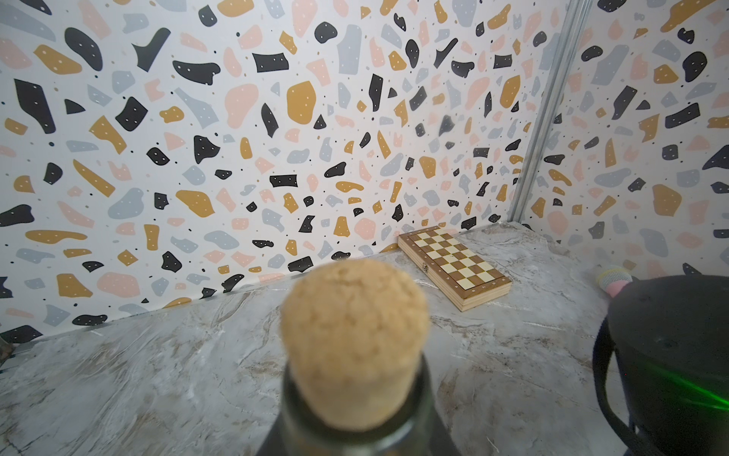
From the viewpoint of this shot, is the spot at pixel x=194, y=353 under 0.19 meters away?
No.
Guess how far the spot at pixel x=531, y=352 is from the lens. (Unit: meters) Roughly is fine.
Roughly 0.41 meters.
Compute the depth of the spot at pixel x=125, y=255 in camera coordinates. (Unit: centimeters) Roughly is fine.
It's about 46 centimeters away.
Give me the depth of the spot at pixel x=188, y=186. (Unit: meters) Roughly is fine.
Approximately 0.45 meters.
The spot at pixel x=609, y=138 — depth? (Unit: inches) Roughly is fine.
I'd say 22 inches.
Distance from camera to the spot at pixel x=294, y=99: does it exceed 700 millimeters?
No.
